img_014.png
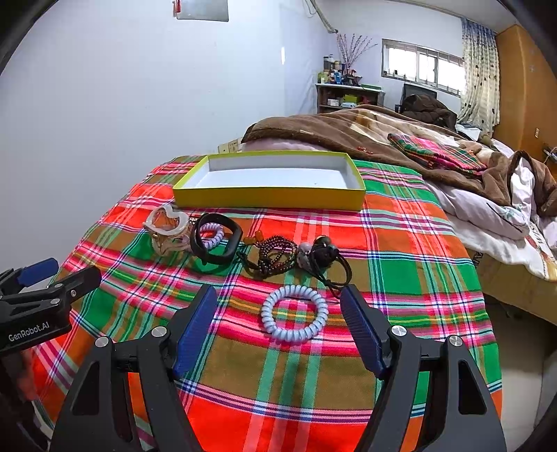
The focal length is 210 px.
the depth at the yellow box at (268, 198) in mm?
284
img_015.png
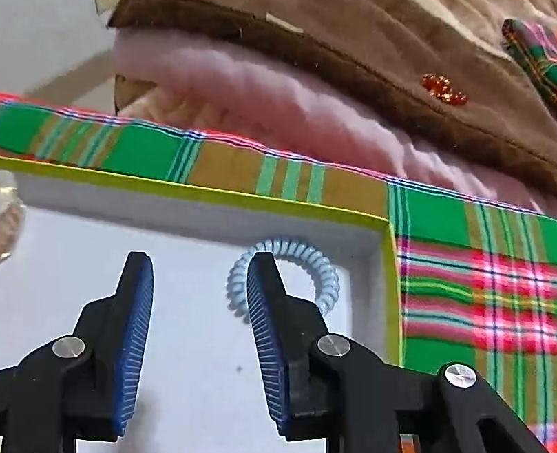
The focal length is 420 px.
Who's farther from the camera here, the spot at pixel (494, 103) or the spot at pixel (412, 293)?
spot at pixel (494, 103)
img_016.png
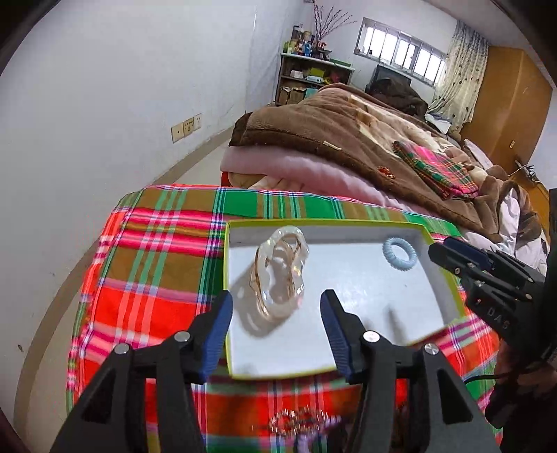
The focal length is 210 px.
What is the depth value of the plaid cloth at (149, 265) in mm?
202
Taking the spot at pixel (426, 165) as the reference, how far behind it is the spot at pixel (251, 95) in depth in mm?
875
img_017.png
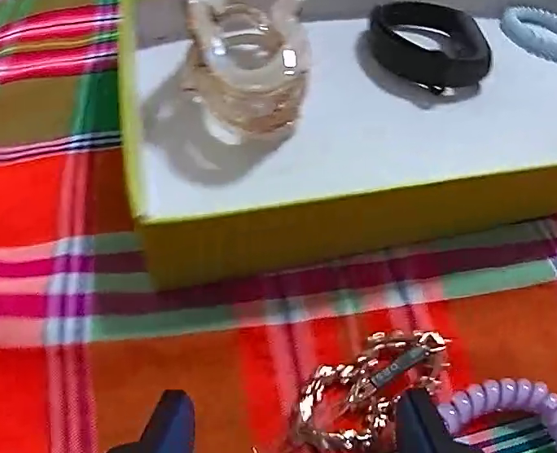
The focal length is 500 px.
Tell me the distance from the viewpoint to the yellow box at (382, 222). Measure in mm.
143
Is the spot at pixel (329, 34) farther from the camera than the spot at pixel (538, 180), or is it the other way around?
spot at pixel (329, 34)
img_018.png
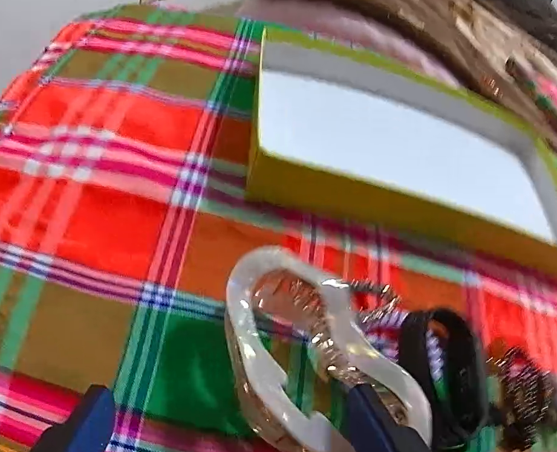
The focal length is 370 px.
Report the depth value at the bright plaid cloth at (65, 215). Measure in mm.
154
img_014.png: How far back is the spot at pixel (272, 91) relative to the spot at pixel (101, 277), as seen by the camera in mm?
1311
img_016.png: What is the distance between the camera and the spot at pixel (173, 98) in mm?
781
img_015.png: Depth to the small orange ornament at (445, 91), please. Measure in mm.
407
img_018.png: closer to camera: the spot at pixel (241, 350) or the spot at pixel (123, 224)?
spot at pixel (241, 350)
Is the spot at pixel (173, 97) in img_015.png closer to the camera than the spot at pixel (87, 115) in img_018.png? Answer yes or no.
No
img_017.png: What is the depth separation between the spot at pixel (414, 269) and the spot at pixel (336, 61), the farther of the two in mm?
66
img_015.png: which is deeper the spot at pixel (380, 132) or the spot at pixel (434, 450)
spot at pixel (380, 132)
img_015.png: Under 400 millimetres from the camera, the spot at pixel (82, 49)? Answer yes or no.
No
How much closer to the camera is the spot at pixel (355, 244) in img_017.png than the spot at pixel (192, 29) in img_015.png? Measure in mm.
237
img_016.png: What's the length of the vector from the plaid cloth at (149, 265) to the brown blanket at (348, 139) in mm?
494
